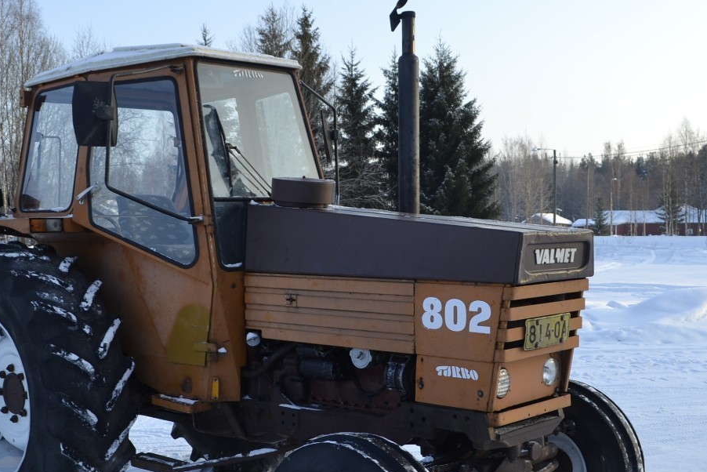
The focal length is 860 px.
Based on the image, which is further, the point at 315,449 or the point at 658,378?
the point at 658,378

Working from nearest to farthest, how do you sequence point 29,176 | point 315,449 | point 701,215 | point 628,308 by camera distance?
point 315,449 → point 29,176 → point 628,308 → point 701,215

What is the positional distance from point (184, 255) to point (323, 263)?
0.75 meters

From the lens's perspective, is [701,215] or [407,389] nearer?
[407,389]

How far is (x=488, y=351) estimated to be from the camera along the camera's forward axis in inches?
141

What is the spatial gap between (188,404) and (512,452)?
1.62 metres

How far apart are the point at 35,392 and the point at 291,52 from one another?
25.8 meters

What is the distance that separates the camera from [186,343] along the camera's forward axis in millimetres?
4310

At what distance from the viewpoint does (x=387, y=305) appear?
3.84 metres

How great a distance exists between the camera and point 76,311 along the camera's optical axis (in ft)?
14.1

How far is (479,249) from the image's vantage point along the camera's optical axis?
358 centimetres

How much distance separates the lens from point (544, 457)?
4.22 m

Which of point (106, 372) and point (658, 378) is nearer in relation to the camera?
point (106, 372)

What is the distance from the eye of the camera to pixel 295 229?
411 centimetres

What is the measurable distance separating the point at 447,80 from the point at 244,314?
24.5m

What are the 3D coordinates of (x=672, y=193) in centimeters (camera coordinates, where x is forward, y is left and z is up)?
(7819, -2811, 366)

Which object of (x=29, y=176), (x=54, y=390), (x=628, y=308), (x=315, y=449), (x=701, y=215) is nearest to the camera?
(x=315, y=449)

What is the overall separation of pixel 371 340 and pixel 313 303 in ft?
1.14

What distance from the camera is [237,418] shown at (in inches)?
177

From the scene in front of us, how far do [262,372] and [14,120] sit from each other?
30.8 m

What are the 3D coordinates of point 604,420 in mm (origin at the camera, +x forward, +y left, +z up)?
(4392, -1274, -939)

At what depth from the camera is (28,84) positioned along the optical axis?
17.0ft

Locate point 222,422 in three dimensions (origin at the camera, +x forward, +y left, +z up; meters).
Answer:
(4.50, 0.70, -0.99)
